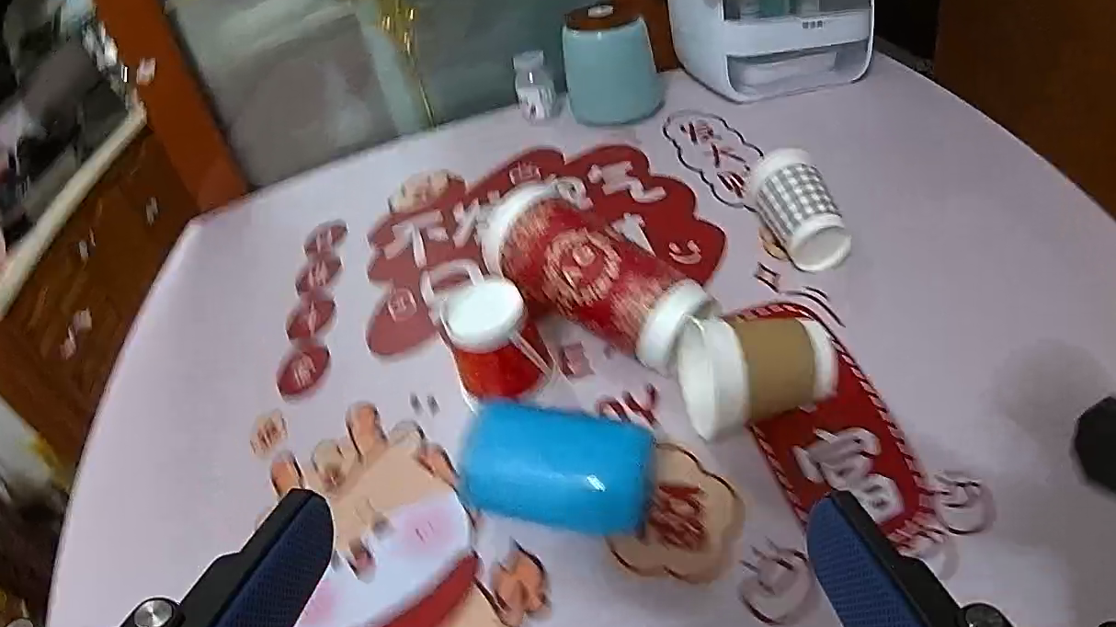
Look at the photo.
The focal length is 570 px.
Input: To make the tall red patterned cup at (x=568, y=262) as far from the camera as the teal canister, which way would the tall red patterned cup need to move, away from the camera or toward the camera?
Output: away from the camera
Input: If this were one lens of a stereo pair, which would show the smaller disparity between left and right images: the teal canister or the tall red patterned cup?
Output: the teal canister
